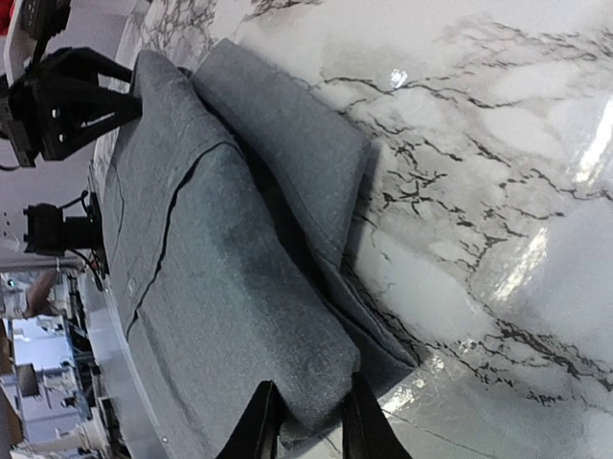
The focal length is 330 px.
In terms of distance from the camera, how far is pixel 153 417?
36.6 centimetres

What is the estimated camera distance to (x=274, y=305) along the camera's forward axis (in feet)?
0.33

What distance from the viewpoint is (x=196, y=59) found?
23.6 centimetres

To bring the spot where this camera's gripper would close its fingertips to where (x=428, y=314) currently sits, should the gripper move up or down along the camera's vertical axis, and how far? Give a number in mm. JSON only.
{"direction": "up", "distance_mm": 21}

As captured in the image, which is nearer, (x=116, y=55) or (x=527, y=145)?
(x=527, y=145)

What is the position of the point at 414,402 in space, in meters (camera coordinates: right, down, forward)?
(0.045, 0.067, 0.110)

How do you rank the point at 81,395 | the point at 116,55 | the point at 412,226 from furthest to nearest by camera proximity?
the point at 81,395
the point at 116,55
the point at 412,226

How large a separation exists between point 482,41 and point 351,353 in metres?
0.11

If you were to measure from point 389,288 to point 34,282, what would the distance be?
149.4 cm

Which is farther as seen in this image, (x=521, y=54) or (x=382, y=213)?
(x=382, y=213)

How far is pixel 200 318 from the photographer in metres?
0.13

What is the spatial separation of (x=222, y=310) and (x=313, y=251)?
41 mm

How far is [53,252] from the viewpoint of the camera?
0.46 meters

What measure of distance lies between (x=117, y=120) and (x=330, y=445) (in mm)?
245

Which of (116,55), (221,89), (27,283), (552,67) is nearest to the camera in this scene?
(552,67)

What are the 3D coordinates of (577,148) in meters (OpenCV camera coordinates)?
(0.081, -0.023, 0.070)

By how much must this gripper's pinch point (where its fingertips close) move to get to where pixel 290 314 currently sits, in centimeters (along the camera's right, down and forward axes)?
(-0.4, -2.6, 0.4)

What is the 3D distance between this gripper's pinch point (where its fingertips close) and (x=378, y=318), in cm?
4.5

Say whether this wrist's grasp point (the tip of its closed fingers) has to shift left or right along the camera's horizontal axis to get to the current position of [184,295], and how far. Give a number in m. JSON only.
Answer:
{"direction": "left", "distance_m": 0.055}

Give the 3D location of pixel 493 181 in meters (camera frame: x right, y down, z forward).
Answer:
(0.061, -0.015, 0.090)

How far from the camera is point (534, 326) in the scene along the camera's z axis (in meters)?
0.08

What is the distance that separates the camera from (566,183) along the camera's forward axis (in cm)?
7.3

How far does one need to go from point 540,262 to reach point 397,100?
7.6cm

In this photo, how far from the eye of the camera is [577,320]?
70mm

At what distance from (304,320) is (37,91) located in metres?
0.22

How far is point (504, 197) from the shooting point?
3.47 inches
